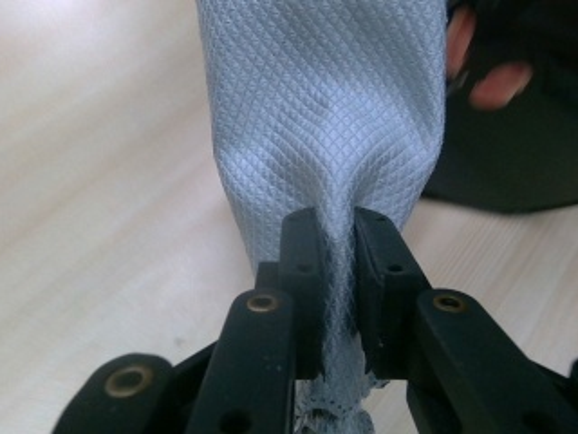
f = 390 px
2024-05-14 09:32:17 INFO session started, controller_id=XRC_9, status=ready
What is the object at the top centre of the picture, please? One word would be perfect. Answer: Cloth
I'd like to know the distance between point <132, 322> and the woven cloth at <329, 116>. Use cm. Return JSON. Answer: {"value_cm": 13.2}
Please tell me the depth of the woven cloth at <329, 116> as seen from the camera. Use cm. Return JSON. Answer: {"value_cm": 9.8}
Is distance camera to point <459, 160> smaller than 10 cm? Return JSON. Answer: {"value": false}
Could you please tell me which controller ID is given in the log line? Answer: The controller ID is XRC_9.
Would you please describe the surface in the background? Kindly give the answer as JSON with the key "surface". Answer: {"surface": "pale, wood-grain surface"}
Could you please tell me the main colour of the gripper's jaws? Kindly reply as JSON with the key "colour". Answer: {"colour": "black"}
